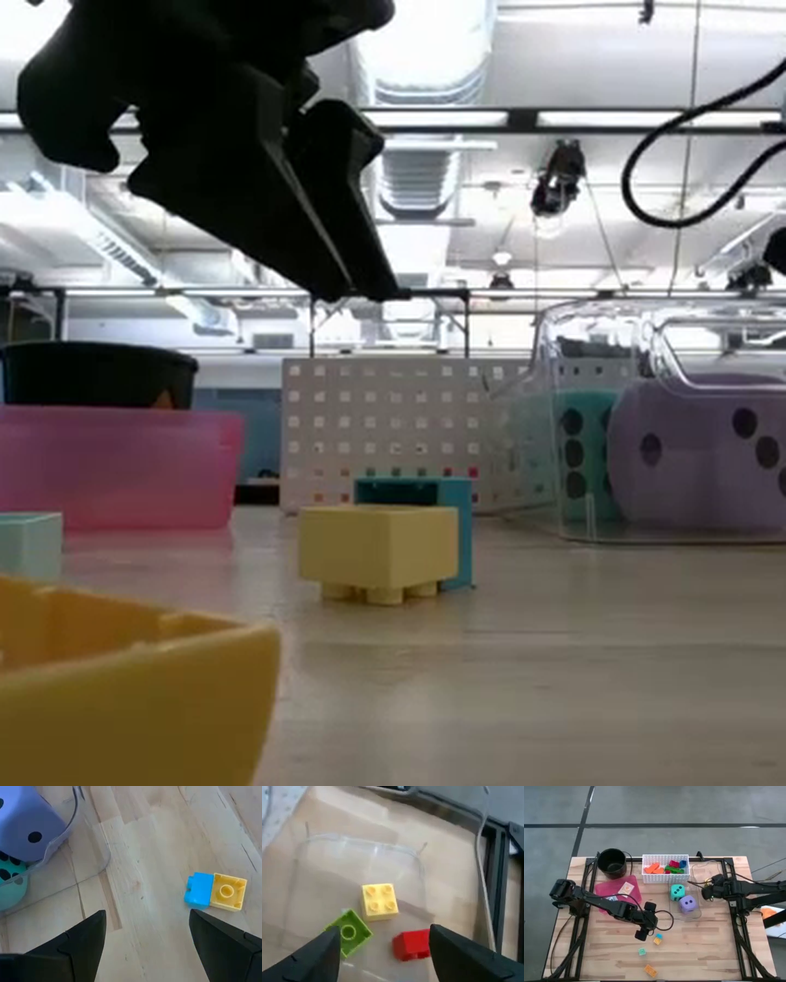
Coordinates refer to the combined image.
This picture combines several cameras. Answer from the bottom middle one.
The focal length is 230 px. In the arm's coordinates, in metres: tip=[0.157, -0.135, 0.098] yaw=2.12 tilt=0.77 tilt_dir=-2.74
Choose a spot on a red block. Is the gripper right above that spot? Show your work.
Red block: pixel (411, 944)
Where the gripper would land: (362, 966)
Offset right in the image ~ 0.044 m
Offset up in the image ~ 0.019 m
Image right, in the arm's axes = (cos(yaw), sin(yaw)) = (cos(2.12), sin(2.12)) = (-0.522, 0.853)
Image up, in the arm's axes = (-sin(yaw), cos(yaw)) = (-0.853, -0.522)
Move = offset right * image right + offset up * image up = 0.044 * (-0.522, 0.853) + 0.019 * (-0.853, -0.522) = (-0.039, 0.028) m
New position = tip + move = (0.157, -0.135) + (-0.039, 0.028) = (0.118, -0.107) m
Length of the move = sqrt((-0.039)**2 + 0.028**2) = 0.048 m
Lined up (within 0.02 m)? 0.048 >= 0.02, so no
